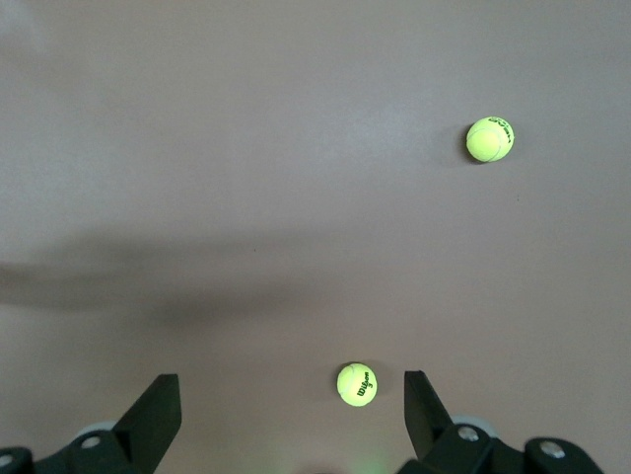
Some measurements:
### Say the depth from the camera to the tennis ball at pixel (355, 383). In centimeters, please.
63.3 cm

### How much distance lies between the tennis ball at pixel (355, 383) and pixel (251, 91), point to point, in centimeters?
50.6 cm

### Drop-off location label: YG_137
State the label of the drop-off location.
The drop-off location is labeled YG_137.

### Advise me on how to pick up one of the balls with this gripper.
Center it between the fingers, then close gently.

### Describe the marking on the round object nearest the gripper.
It has dark brand lettering printed on its surface.

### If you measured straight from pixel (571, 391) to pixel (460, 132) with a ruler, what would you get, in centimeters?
50.6 cm

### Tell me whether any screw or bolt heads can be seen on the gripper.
Yes, round metal fastener heads are visible on the gripper.

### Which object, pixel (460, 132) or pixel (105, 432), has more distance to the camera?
pixel (460, 132)

